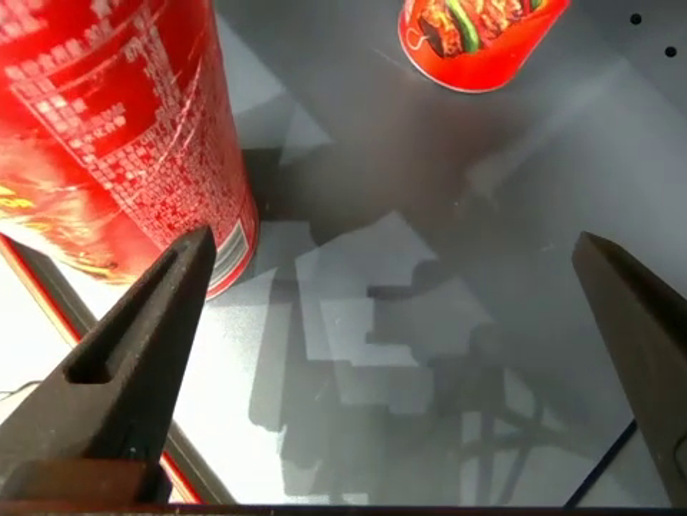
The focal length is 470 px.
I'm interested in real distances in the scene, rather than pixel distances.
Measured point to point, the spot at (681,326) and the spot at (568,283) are 13.8 centimeters apart.
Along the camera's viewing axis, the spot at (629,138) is 24.3 centimeters out.
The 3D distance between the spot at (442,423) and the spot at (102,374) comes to 14.5 centimeters.
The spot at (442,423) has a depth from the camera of 18.9 centimeters.
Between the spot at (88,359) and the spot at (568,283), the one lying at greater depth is the spot at (568,283).
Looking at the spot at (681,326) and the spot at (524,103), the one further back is the spot at (524,103).
